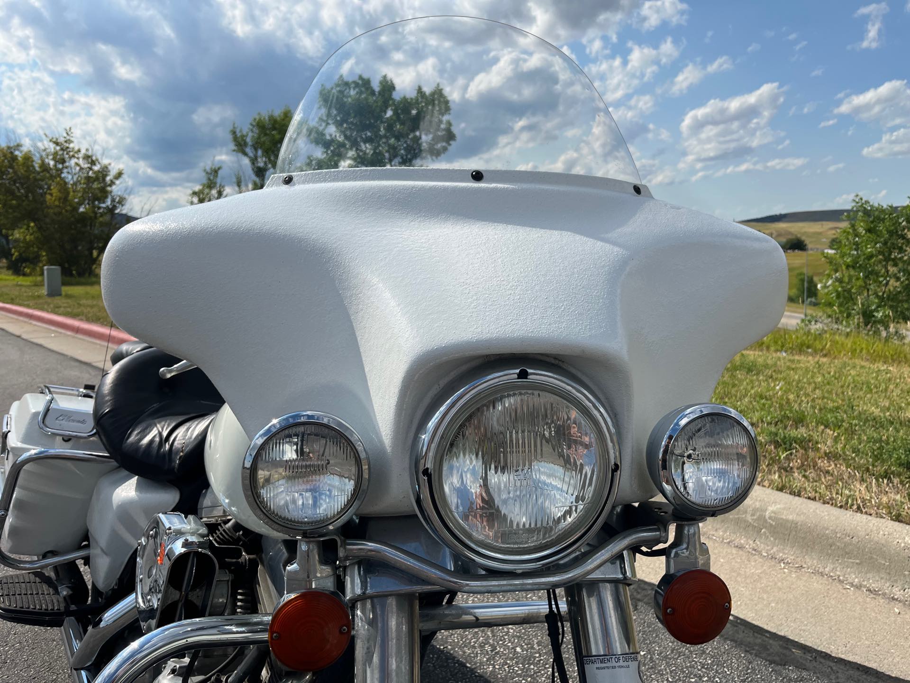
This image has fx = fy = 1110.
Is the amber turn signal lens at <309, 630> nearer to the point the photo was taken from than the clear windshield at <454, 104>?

Yes

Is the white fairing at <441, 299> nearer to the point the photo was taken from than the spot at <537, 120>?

Yes

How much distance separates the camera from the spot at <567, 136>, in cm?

It's 155.0 cm away.

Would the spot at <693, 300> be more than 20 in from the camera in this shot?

Yes

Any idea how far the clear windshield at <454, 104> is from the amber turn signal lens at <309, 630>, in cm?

73.2 cm

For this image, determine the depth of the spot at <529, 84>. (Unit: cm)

Maybe 156.5 cm.

